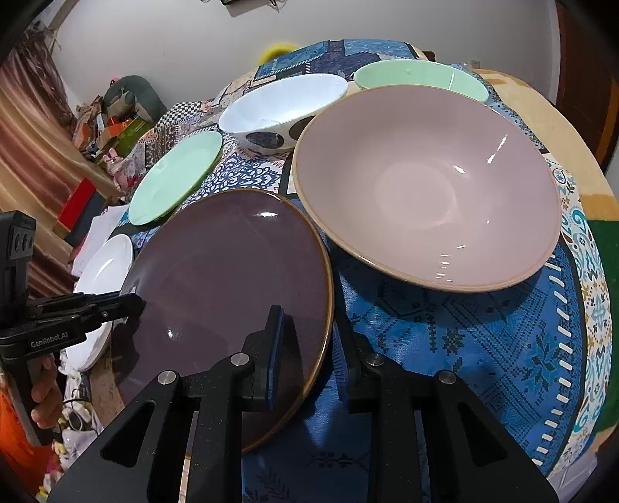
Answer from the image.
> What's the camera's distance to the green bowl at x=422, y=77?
0.202 meters
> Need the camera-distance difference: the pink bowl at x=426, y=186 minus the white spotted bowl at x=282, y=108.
-0.113 meters
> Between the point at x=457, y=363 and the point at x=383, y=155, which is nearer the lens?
the point at x=457, y=363
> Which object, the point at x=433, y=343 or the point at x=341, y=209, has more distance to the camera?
the point at x=341, y=209
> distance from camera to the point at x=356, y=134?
0.147 meters
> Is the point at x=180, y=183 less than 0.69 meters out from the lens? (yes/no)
yes
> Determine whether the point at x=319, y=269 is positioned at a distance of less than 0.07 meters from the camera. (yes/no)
no
